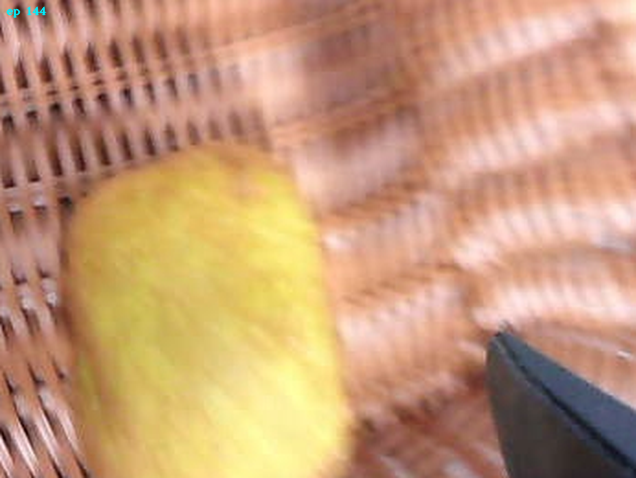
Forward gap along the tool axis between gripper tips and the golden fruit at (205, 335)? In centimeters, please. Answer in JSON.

{"value_cm": 1.7}

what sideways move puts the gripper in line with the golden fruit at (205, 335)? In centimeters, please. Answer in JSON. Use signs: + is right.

{"right_cm": -0.6}

